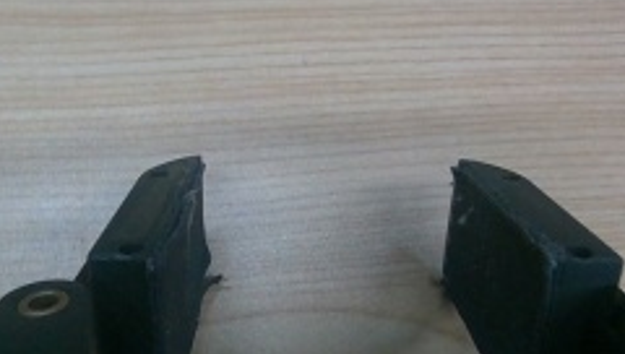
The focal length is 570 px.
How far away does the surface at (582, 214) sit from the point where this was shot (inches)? 4.8 in
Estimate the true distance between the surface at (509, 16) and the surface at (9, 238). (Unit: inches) 5.0 in
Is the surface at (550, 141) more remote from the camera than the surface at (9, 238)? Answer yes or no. yes
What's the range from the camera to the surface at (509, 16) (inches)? 5.7 in
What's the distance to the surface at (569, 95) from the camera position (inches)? 5.3 in
